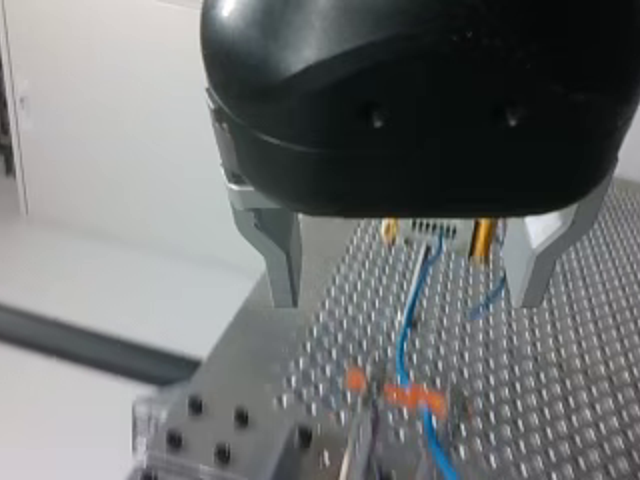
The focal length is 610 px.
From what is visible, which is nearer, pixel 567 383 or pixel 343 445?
pixel 343 445

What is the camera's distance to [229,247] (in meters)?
1.688

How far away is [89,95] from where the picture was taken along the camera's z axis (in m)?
1.589

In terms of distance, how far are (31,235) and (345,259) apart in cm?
145.4

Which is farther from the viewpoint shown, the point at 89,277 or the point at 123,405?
the point at 89,277

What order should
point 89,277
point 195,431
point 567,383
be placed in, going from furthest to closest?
point 89,277 > point 567,383 > point 195,431

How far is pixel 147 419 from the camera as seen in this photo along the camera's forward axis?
0.405 meters

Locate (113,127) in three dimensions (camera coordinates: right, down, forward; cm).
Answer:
(-52.9, -28.9, 161.2)

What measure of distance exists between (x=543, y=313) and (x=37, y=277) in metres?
1.412

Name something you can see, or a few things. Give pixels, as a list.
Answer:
- cable (403, 341)
- clip (415, 397)

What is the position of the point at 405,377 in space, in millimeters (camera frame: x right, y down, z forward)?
(61, 99, 431)

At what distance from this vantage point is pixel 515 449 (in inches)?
15.58

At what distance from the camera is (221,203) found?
5.346 ft

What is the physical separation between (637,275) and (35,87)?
4.970 ft

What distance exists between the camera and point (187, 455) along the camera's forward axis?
357mm

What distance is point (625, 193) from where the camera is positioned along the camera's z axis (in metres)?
0.843

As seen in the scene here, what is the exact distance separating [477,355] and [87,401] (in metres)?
1.034

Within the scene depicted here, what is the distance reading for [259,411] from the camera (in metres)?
0.394
